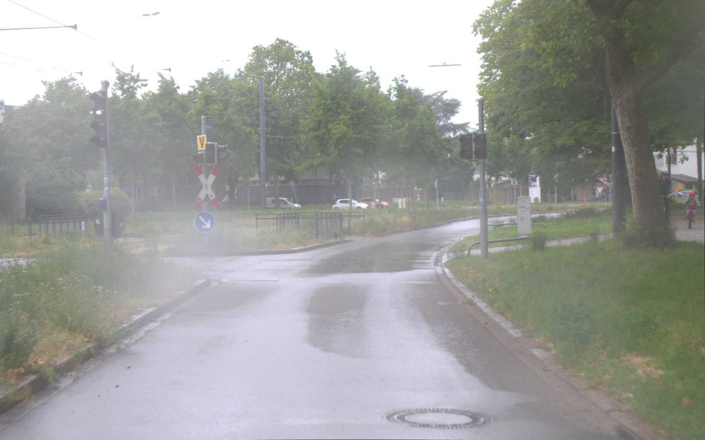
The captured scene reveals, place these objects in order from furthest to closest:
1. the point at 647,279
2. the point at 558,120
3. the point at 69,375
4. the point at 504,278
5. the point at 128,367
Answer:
the point at 558,120, the point at 504,278, the point at 647,279, the point at 128,367, the point at 69,375

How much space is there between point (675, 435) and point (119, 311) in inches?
330

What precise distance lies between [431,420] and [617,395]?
1.57 metres

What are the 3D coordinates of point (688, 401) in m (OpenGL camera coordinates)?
(2.38, -1.30, -8.83)

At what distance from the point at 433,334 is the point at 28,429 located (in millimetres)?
7118

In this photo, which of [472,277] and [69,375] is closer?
[69,375]

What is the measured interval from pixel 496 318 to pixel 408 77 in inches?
2013

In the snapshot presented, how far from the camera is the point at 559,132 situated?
2171 inches

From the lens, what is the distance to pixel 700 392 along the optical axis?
909 centimetres

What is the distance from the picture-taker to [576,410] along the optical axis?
9.50 meters

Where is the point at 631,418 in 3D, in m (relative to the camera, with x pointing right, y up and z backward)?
(1.99, -1.43, -8.91)

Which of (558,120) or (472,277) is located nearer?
(472,277)

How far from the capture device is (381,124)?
53.1m

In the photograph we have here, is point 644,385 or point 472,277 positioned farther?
point 472,277

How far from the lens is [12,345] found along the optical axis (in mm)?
9805

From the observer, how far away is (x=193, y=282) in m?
20.4

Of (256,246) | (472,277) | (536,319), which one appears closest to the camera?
(536,319)

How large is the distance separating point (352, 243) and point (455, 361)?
3036 centimetres

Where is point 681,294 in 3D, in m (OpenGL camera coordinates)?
(4.05, -0.96, -15.37)

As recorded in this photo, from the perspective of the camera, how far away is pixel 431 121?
6647 centimetres

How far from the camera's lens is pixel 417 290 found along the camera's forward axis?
21651 millimetres

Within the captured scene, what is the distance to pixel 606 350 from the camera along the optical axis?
467 inches

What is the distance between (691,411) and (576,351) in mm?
3374
